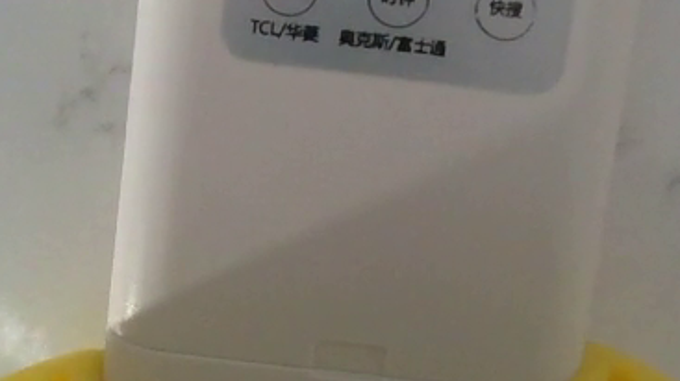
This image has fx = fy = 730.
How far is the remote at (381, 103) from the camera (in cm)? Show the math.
Actual size ≈ 5.4 cm
Endpoints: (133, 78), (617, 127)
Size in pixels = sqrt((617 - 133)^2 + (127 - 78)^2) = 486 px
Distance = focal length * actual size / size in pixels = 730 * 5.4 / 486 = 8.1 cm
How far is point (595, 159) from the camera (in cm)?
7.9
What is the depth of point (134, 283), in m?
0.079
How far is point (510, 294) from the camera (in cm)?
7.9
